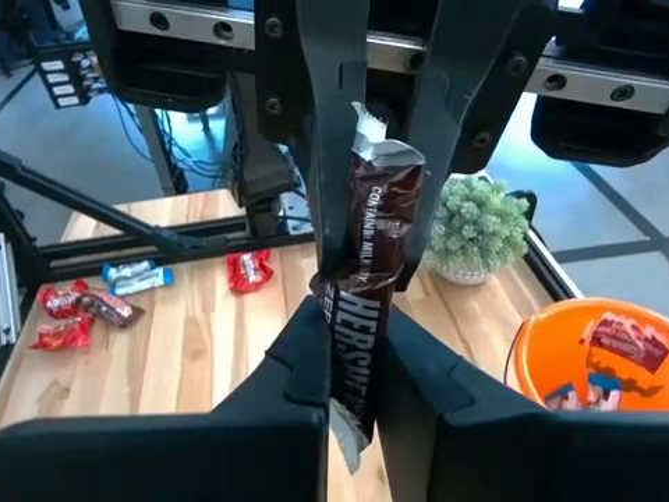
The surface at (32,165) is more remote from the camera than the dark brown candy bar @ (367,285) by 247.0 cm.
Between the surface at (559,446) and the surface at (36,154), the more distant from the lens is the surface at (36,154).
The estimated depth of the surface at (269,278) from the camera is 66.2 cm.
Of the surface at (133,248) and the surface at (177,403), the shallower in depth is the surface at (177,403).
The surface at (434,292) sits 63.0 cm from the camera.
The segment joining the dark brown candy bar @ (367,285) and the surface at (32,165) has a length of 307.7 cm.
